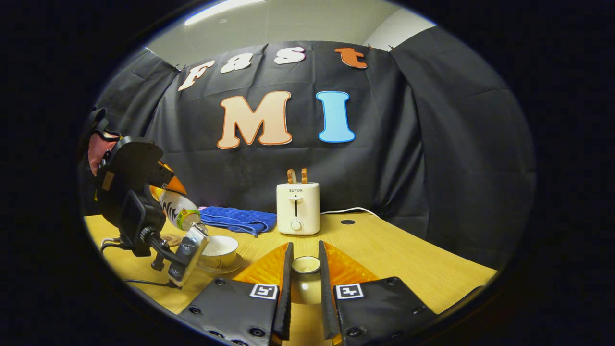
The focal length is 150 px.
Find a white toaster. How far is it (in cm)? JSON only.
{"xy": [298, 208], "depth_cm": 45.7}
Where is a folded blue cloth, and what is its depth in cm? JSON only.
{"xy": [237, 219], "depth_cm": 52.4}
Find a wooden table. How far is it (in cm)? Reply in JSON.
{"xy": [408, 259], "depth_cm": 23.5}
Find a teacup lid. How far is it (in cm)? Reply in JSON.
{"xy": [305, 265], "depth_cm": 11.2}
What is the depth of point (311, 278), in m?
0.10
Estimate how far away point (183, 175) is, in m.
0.75
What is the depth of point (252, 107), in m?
0.70
